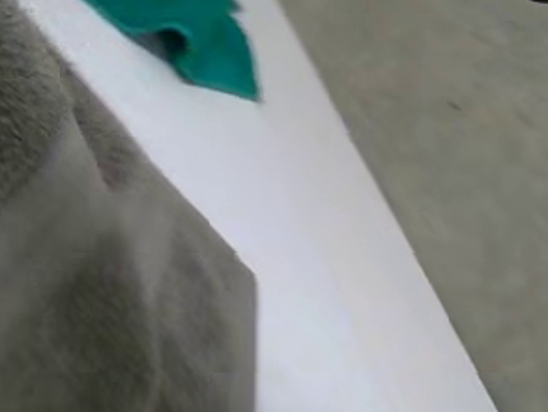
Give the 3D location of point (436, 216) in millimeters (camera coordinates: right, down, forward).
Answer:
(145, 9, 679)

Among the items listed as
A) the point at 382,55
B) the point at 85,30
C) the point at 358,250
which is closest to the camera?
the point at 85,30

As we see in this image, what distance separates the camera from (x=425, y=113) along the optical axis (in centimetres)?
71.0

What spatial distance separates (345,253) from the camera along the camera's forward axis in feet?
1.825

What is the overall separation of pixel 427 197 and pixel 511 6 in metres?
0.184

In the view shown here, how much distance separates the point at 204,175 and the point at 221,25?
0.158 metres

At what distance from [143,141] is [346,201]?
243 mm

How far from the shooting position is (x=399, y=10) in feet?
2.477

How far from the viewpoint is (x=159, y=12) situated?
20.21 inches

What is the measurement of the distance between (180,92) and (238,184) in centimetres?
7.6

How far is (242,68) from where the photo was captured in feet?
1.898

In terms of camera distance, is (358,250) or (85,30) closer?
(85,30)

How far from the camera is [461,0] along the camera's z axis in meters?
0.714

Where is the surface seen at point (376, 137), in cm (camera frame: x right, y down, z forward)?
(9.9, -6.7, 73.9)

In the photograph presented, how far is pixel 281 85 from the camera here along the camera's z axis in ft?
2.228

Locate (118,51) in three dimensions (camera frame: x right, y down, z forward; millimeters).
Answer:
(-100, -99, 468)

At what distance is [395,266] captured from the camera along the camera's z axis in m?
0.620

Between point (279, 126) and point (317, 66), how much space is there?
0.701 ft

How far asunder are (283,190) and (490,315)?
0.220 metres

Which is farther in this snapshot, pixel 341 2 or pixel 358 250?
pixel 341 2

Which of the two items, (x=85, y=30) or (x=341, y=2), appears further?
(x=341, y=2)

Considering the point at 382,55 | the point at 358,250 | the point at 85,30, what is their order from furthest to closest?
1. the point at 382,55
2. the point at 358,250
3. the point at 85,30

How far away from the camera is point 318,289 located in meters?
0.491
